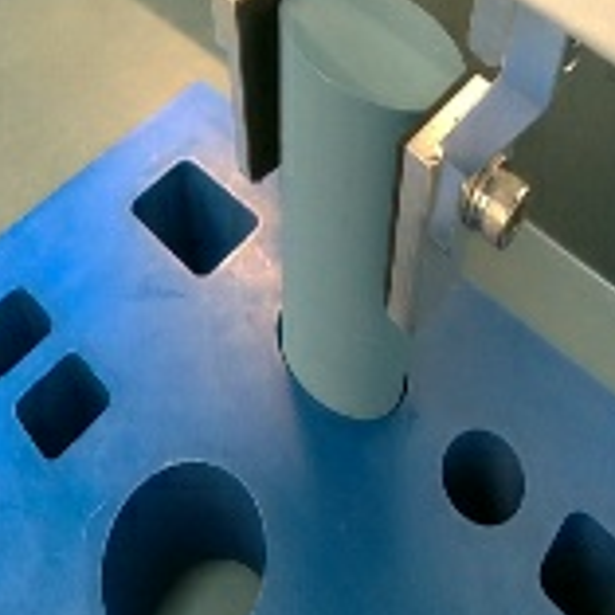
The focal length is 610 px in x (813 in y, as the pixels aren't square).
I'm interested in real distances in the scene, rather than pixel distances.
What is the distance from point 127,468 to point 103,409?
33mm

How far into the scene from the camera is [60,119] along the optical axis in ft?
1.113

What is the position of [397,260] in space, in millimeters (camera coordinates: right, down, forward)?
(18, -7, 124)

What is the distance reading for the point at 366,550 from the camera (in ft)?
0.503

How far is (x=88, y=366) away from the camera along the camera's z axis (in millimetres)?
191

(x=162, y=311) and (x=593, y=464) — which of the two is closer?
(x=593, y=464)

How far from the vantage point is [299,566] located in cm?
15.1

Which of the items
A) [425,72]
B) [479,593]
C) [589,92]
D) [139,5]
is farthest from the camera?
[139,5]

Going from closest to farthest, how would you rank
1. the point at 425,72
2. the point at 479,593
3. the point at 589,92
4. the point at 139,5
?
the point at 425,72 < the point at 479,593 < the point at 589,92 < the point at 139,5

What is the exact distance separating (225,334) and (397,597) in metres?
0.080

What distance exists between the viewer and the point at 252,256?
207mm

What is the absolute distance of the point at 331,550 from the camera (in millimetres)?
153

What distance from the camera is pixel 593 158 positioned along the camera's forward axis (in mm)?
255

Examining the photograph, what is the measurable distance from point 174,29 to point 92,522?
276 mm

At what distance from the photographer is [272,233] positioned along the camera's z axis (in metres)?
0.214

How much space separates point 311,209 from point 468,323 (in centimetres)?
7.8

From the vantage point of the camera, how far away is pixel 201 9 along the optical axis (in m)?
0.389

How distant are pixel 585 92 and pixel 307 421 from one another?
165 millimetres

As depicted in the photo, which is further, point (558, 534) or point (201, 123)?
point (201, 123)

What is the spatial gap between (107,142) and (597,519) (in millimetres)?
271

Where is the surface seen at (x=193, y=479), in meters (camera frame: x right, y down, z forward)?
(-0.032, 0.037, 0.174)

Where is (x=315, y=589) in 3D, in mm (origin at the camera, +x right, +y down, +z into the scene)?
(2, 52, 148)

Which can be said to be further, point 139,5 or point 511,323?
point 139,5
